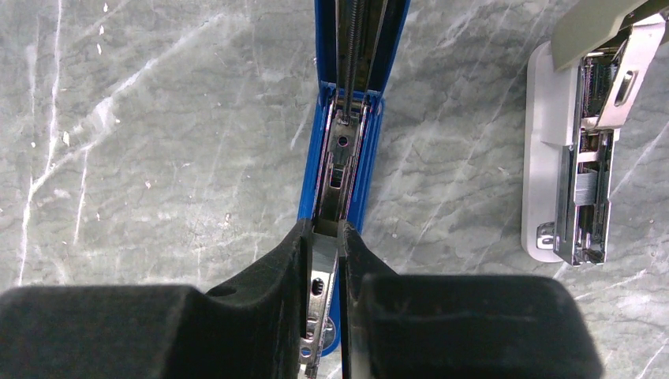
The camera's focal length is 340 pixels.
<question>Estimate depth: the point at <289, 288>. Reply in plain English.</question>
<answer>I'd say 8.2cm.</answer>
<question>Estimate the distance between the camera and the grey stapler seen at <568, 158>. Reply in plain English.</question>
<answer>The grey stapler seen at <568, 158> sits about 14.3cm away.</answer>
<question>Is the point at <223, 43> farther from the camera than the point at <354, 258>?</question>
<answer>yes</answer>
